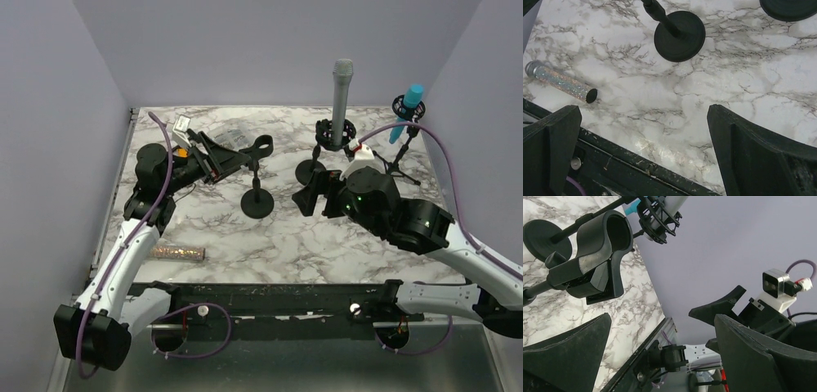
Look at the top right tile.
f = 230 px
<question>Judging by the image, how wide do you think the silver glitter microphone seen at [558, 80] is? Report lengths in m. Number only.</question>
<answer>0.040</answer>
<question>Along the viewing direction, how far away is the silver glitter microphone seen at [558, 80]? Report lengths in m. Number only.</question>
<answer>0.560</answer>
